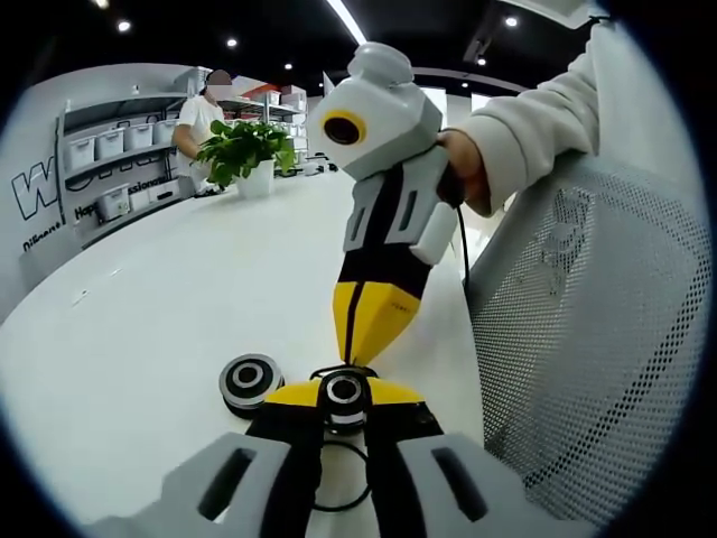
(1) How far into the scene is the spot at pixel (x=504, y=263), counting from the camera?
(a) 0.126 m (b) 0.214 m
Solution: b
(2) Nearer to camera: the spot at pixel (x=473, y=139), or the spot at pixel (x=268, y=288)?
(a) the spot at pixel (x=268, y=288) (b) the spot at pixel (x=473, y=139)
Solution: b
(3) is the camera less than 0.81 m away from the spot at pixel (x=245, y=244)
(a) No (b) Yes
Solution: b
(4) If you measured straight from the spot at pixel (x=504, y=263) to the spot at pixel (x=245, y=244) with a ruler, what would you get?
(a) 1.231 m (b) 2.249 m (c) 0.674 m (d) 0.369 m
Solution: d
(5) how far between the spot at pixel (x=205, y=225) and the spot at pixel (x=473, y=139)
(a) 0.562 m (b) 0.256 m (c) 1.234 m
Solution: a
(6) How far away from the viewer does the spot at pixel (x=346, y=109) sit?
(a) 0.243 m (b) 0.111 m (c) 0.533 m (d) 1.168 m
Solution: b
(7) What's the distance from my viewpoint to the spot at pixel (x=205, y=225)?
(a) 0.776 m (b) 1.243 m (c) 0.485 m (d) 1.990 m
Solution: c
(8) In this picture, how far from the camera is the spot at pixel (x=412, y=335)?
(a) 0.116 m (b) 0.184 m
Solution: b
